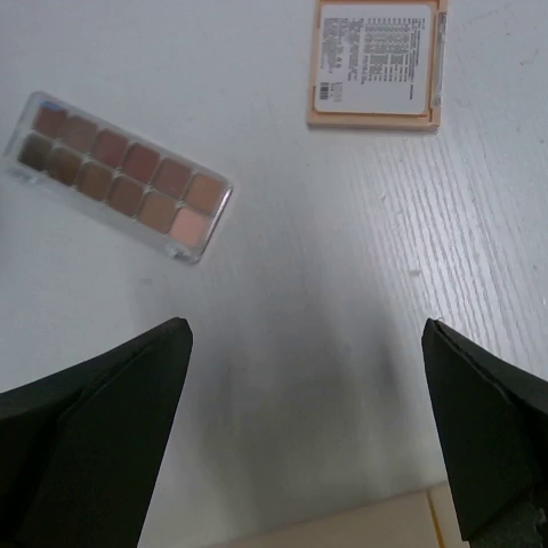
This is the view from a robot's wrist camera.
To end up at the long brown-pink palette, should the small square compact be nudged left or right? left
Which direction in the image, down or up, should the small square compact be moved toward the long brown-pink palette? down
